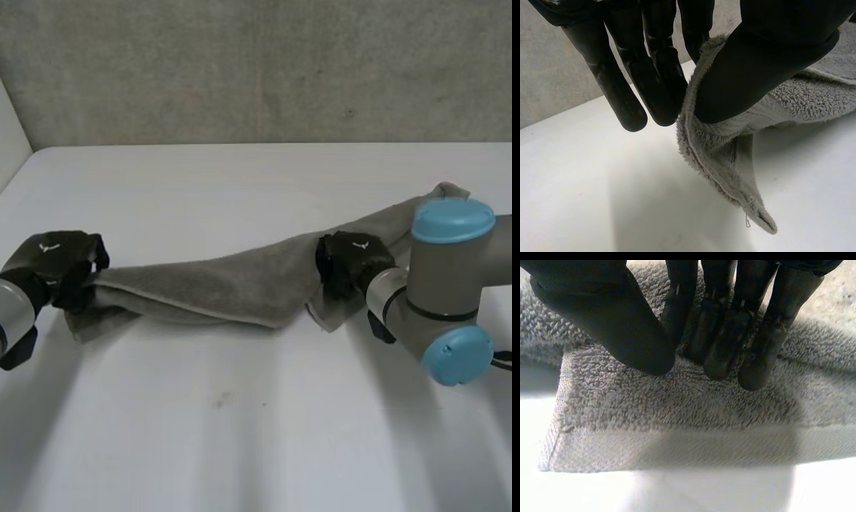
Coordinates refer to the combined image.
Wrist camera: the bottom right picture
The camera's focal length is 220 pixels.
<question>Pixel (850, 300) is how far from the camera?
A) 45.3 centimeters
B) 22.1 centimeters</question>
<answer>A</answer>
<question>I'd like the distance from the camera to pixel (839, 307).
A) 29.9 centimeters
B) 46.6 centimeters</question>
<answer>B</answer>
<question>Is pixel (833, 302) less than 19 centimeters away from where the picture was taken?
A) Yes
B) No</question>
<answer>B</answer>
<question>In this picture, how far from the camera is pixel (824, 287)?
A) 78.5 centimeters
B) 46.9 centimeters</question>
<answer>B</answer>
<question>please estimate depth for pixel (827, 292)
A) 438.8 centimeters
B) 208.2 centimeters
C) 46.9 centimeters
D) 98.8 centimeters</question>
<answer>C</answer>
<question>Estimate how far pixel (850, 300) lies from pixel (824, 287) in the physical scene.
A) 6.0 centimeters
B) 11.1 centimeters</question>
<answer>A</answer>
